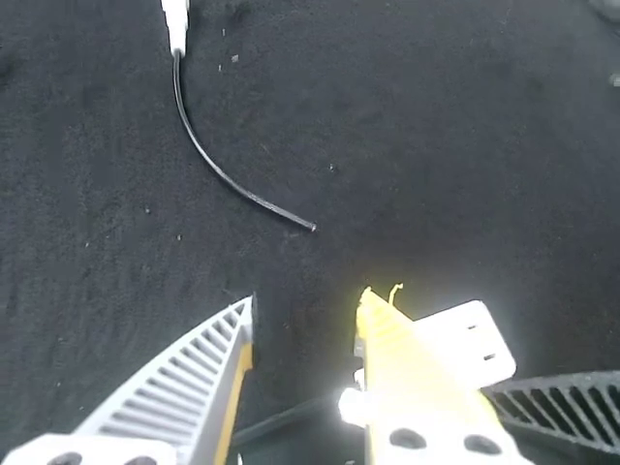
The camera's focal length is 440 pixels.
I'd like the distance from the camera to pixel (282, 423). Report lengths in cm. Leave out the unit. 15.3
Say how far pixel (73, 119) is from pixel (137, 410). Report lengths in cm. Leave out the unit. 16.5
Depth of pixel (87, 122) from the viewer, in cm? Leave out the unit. 20.4
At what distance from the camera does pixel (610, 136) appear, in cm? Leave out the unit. 25.6
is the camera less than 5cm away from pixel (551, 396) no
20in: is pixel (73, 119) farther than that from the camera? no
